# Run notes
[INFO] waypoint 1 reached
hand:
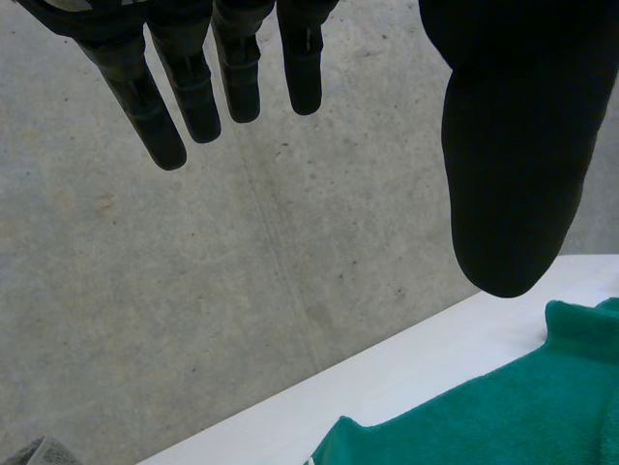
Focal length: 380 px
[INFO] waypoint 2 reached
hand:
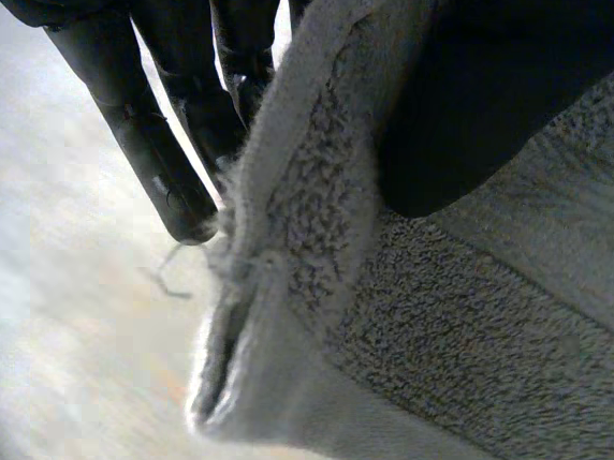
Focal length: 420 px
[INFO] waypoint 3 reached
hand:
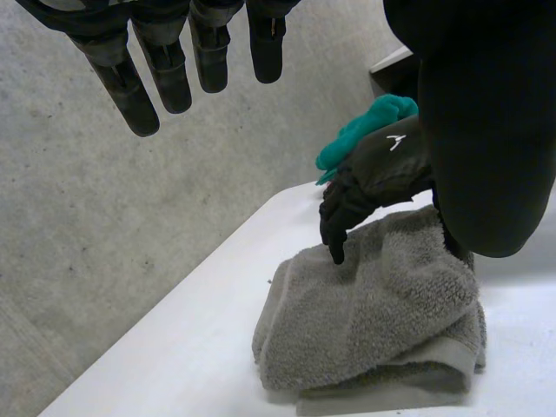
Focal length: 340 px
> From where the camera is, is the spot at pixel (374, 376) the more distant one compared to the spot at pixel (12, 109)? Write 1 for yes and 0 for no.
0
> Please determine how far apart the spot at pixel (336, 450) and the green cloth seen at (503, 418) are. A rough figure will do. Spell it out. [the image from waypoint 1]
Seven inches
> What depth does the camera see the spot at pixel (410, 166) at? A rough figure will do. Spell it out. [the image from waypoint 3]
Ten inches
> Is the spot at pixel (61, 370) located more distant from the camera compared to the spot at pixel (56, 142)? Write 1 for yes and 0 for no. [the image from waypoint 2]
0
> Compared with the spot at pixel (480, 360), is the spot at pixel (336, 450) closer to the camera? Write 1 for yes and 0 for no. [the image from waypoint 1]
1
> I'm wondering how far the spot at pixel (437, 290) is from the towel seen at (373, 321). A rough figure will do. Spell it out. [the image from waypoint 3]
Two inches
